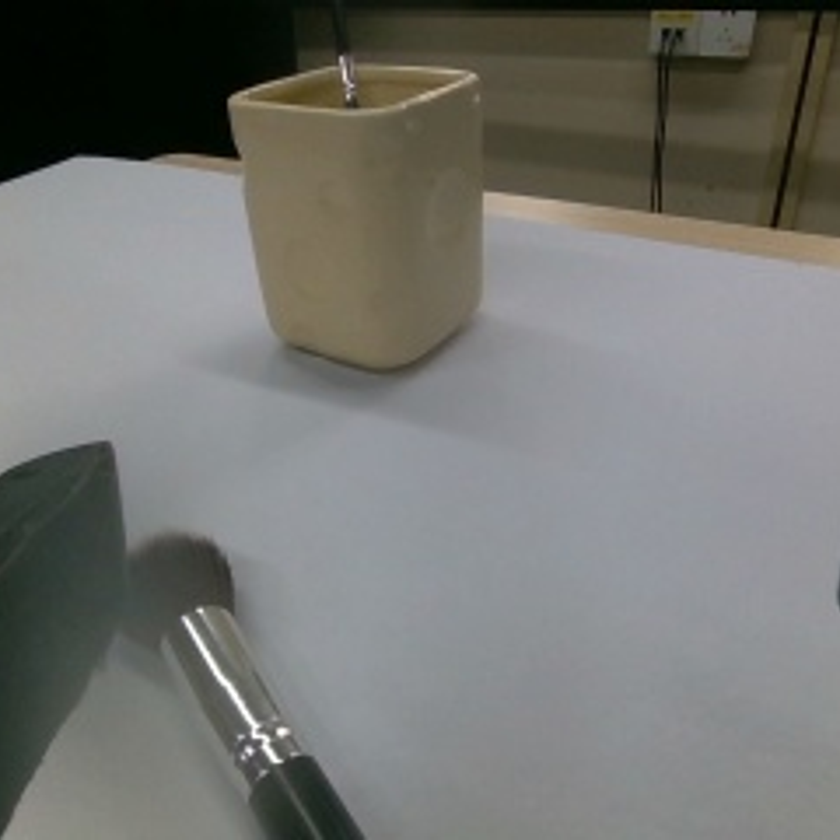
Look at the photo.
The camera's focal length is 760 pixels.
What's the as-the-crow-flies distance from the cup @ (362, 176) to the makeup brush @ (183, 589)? 0.156 m
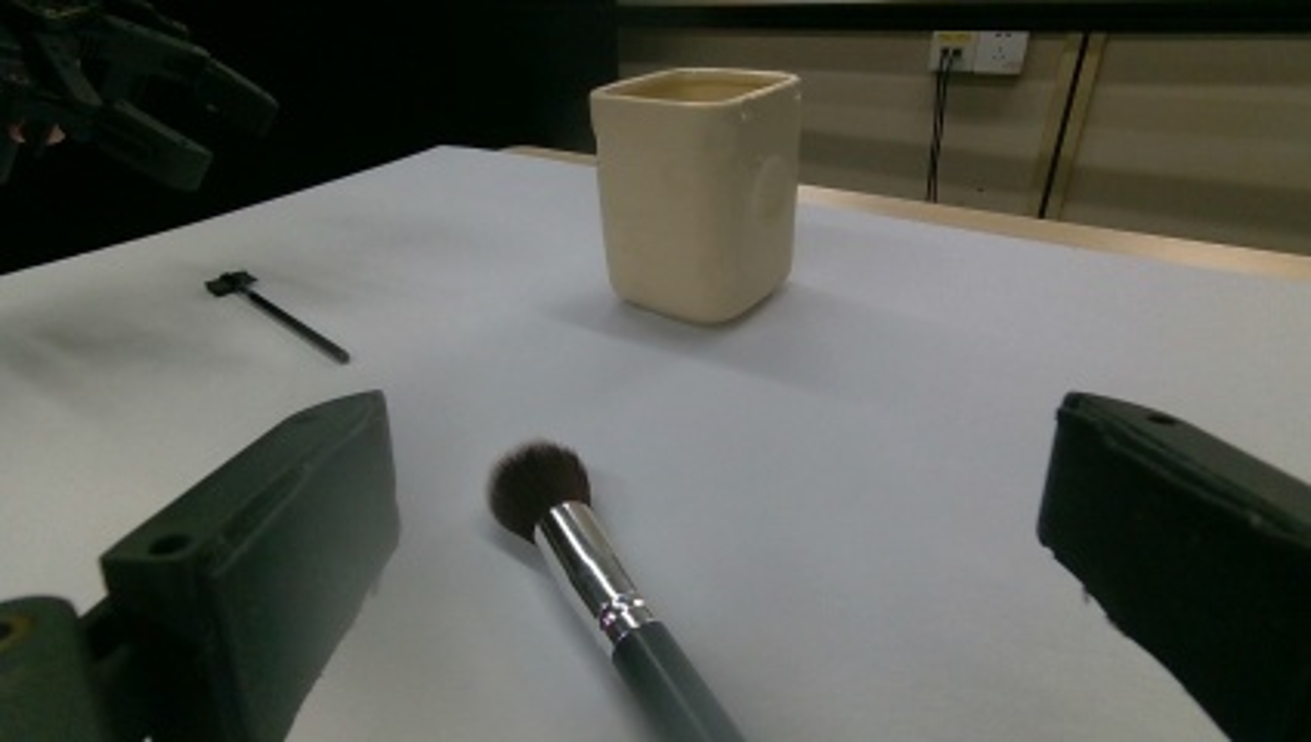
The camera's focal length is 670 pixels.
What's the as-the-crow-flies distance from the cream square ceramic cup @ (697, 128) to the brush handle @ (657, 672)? 0.212 m
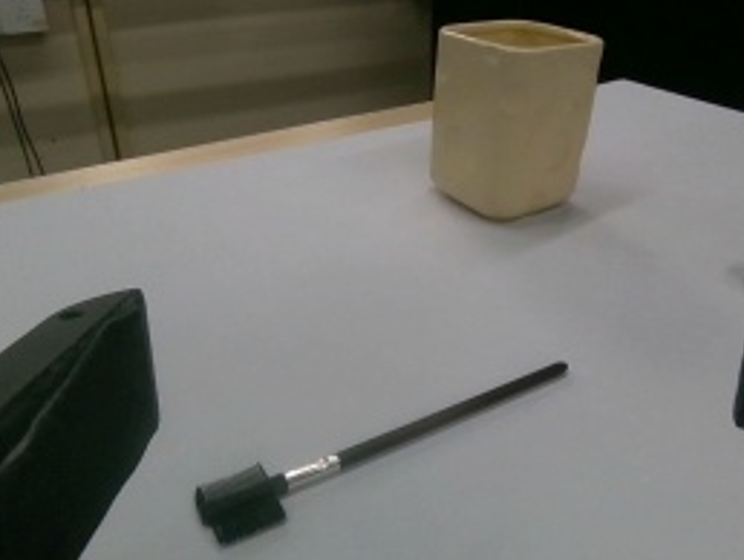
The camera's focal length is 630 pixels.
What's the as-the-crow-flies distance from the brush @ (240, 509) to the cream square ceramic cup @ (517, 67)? 0.267 m
